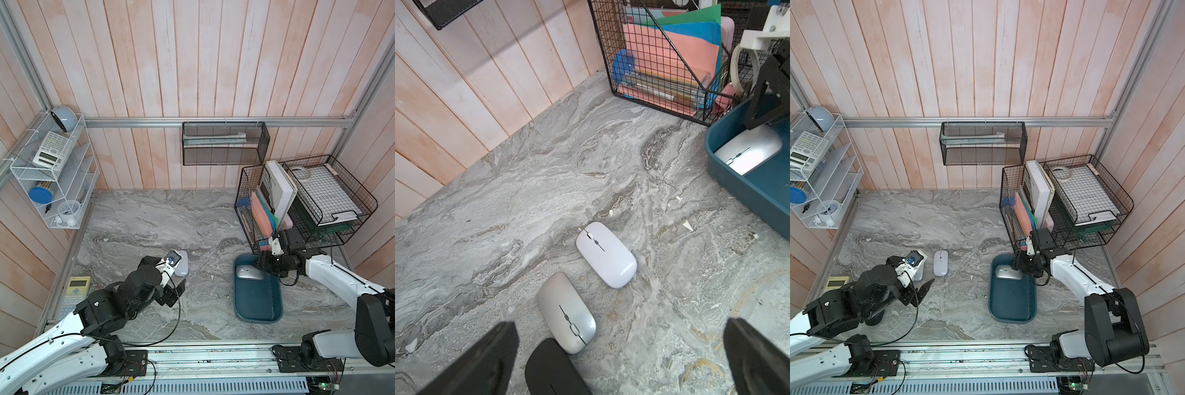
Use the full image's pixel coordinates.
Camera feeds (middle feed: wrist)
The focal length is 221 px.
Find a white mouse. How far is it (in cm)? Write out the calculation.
Pixel: (606, 255)
Edge pixels: (582, 229), (630, 280)
Span in the image = √((630 − 582)² + (280 − 229)²) = 70 px
Real span ≈ 10.7 cm
Distance = focal length × real span / span in the image = 221 × 10.7 / 70 = 33.8 cm
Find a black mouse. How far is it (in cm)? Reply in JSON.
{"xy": [553, 369], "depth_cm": 28.2}
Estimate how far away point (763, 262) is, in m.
0.30
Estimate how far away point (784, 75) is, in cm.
25.9
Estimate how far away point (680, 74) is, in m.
0.47
